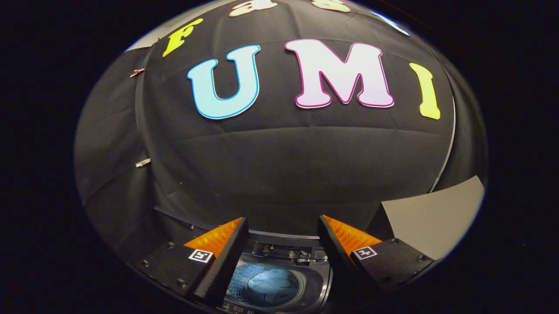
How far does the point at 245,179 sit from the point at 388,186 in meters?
0.611

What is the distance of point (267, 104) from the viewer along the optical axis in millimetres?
422

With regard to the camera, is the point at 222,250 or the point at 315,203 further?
the point at 315,203

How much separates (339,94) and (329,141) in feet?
0.592

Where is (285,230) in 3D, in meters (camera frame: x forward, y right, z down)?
(0.707, 0.014, 0.426)

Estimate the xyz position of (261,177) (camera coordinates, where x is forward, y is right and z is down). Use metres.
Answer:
(0.557, -0.086, 0.064)

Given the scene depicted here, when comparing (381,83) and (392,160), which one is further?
(392,160)

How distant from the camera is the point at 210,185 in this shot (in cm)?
63.3

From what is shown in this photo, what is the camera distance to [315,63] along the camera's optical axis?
0.331 metres

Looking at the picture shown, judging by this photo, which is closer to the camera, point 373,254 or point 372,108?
point 373,254

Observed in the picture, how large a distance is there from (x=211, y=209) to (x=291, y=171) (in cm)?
57.6

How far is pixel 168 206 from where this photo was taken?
0.674 m

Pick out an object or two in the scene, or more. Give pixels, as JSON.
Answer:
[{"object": "washing machine", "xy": [279, 279]}]

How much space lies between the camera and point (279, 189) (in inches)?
22.51

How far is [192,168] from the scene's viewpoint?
60.5cm

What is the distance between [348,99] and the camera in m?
0.373

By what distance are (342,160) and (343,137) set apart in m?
0.096

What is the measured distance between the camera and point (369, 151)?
43.7 centimetres
